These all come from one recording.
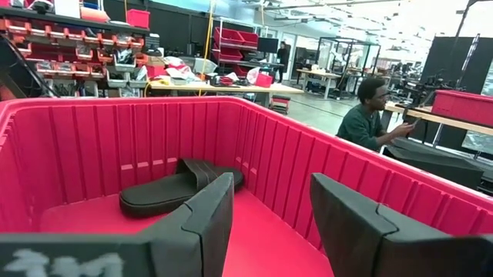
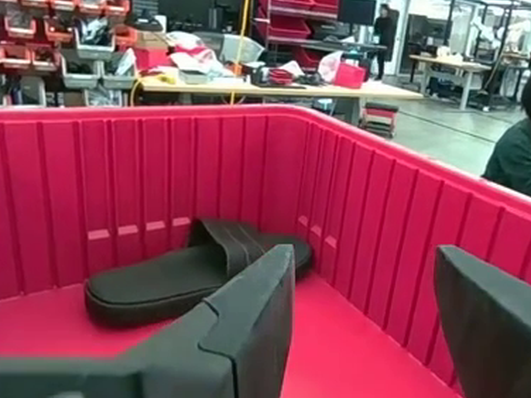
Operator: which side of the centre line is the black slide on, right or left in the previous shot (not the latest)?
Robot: left
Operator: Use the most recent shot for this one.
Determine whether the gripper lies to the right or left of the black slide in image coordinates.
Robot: right
